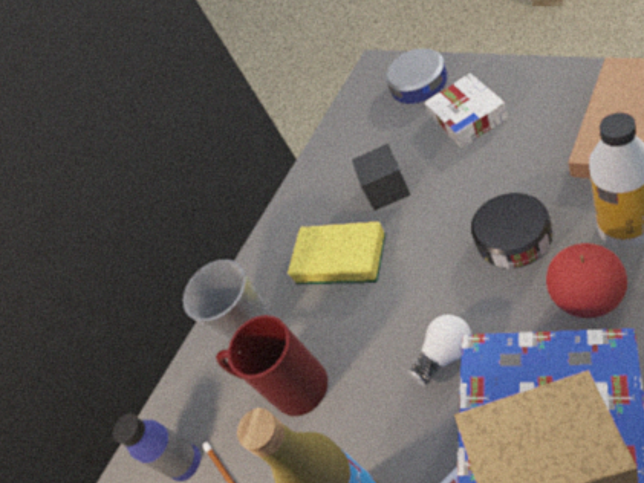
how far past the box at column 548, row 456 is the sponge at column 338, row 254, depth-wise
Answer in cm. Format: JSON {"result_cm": 34.9}
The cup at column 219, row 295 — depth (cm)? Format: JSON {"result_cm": 79.0}
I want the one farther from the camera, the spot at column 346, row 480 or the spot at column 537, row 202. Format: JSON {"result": "spot at column 537, row 202"}
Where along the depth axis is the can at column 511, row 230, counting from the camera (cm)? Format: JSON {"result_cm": 72.0}
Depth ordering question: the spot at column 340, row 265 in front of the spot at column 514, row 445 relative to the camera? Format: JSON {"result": false}
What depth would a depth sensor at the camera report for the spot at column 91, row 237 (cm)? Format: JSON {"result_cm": 110.1}
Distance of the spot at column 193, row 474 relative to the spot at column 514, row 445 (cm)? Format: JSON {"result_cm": 40.8}
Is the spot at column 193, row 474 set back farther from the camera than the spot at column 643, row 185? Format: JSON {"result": true}
